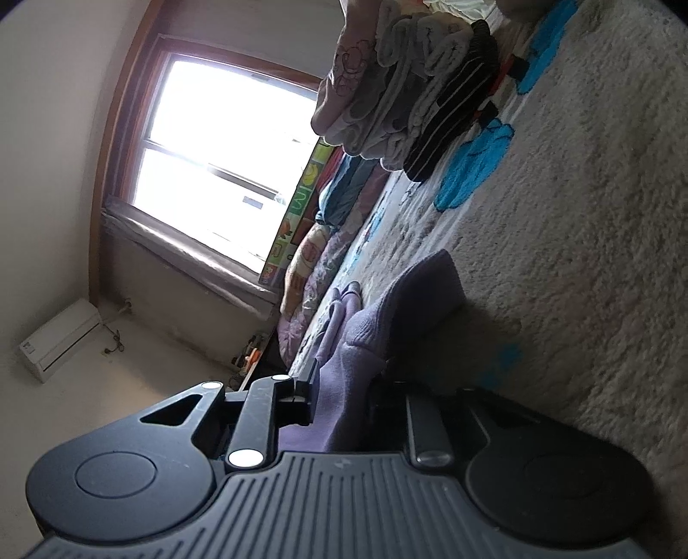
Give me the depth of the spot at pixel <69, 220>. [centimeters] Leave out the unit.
165.1
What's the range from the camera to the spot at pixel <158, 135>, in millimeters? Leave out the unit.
1807
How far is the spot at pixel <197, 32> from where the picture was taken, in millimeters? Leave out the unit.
1372
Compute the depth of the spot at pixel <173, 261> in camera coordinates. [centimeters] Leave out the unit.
194.2
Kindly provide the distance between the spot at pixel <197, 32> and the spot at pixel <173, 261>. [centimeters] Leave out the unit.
155.7
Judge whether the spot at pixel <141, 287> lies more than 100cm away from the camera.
yes
